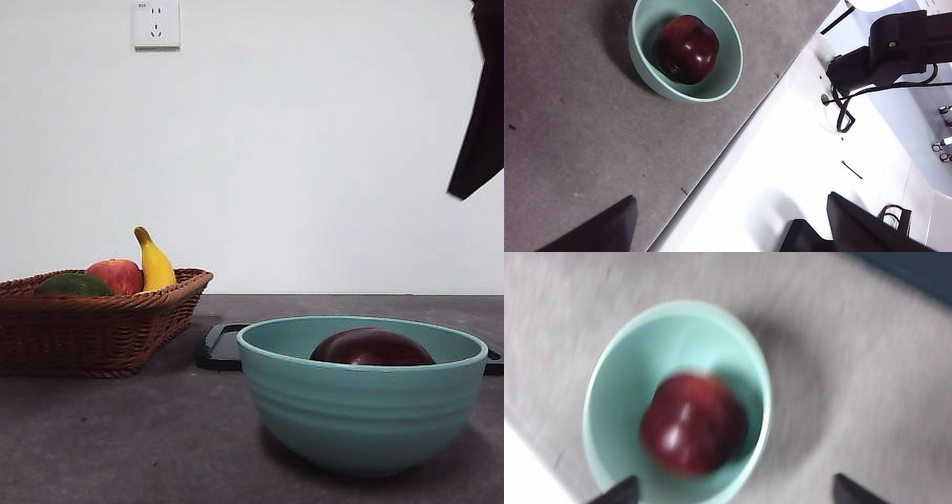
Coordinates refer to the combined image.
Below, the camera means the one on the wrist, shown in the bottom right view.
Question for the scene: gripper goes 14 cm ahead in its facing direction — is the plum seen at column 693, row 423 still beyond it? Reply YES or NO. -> NO
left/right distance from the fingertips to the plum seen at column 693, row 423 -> 2.4 cm left
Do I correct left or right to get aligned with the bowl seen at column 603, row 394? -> left
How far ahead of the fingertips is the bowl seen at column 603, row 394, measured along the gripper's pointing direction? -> 10.7 cm
